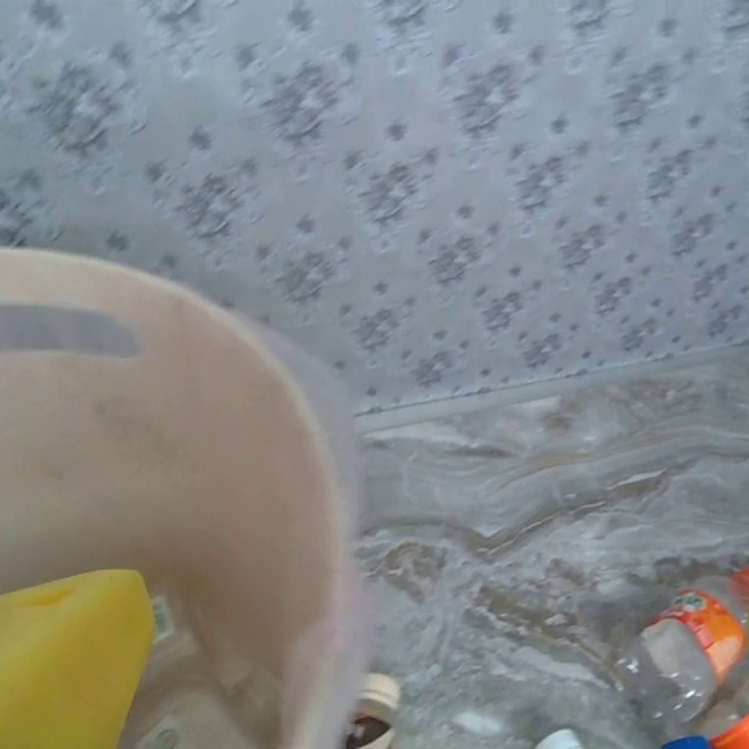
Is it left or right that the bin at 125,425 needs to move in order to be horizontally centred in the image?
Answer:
Right.
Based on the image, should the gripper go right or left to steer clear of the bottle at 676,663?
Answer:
Left.
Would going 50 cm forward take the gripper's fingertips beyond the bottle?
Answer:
Yes.
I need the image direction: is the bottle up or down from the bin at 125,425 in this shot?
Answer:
Down.
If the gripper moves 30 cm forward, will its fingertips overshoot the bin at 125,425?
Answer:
Yes.
